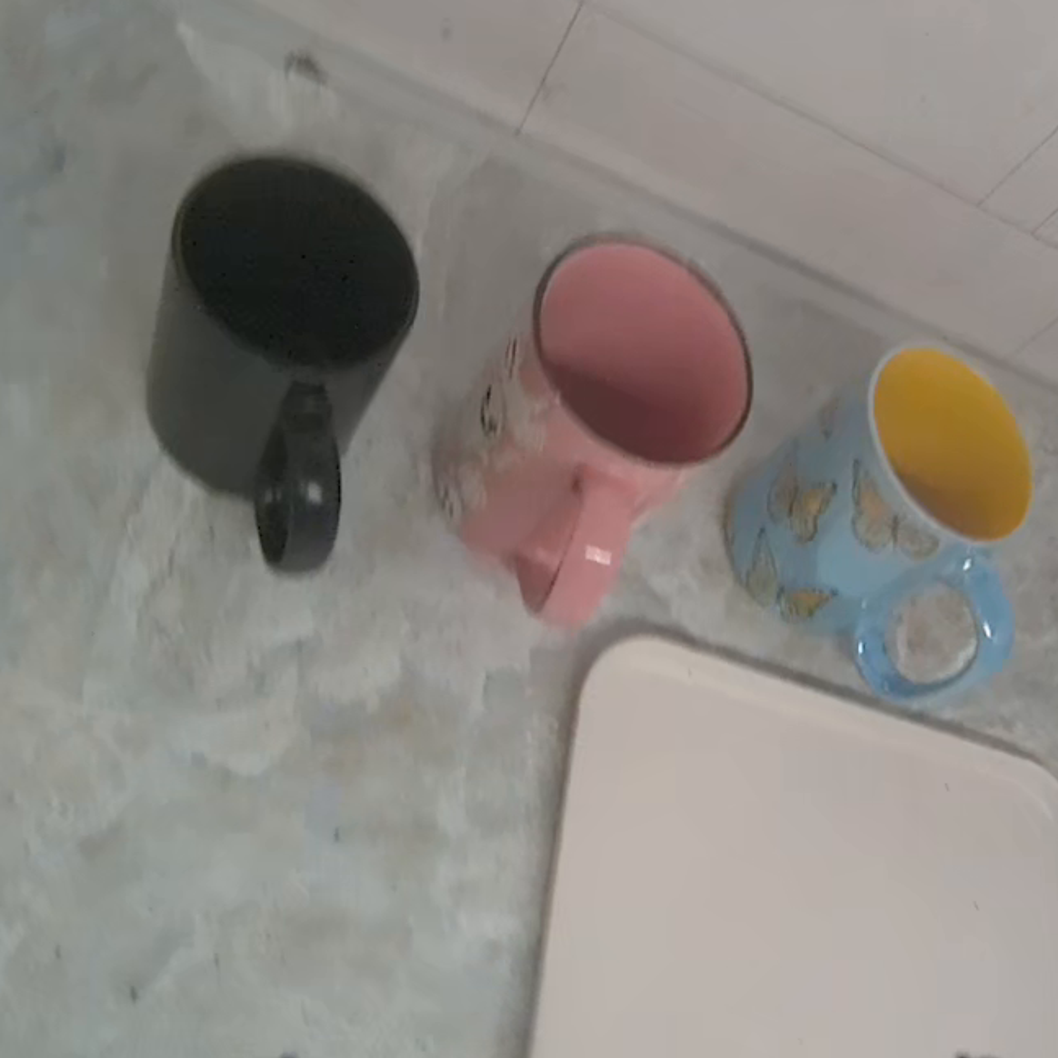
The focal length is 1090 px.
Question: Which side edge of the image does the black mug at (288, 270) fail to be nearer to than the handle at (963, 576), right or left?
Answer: Right.

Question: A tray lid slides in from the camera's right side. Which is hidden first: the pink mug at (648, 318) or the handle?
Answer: The handle.

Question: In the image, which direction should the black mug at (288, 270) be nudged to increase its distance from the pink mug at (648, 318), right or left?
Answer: Left.

